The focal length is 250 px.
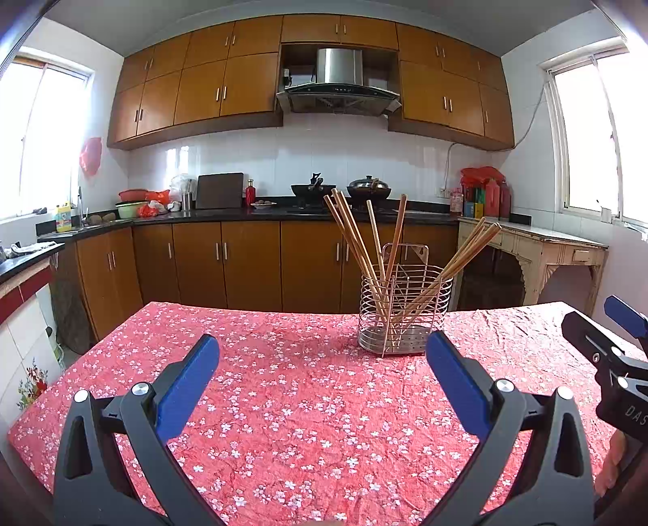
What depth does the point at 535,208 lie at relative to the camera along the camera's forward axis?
1.430m

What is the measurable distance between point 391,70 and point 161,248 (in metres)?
2.276

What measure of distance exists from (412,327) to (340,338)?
0.456 ft

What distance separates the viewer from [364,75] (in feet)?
5.687

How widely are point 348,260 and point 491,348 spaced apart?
1.207 metres

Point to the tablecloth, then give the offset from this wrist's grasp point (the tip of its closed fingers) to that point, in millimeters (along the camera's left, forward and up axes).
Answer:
(284, 425), offset (44, 107, -149)

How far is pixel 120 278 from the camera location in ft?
4.281

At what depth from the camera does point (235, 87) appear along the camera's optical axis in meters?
1.403

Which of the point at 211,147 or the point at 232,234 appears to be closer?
the point at 232,234

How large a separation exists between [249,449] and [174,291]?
1.699 m

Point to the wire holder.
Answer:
(405, 312)

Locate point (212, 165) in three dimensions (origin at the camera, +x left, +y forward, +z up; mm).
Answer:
(967, 1905, 846)

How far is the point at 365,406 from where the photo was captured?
27.1cm

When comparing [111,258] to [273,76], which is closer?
[111,258]

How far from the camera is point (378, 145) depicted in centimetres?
190.4

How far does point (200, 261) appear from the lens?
1519mm

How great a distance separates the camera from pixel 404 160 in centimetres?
193.5

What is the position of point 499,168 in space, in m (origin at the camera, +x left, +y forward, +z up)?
(-1.690, 1.826, 0.908)

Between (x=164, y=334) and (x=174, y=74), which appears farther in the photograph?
(x=174, y=74)
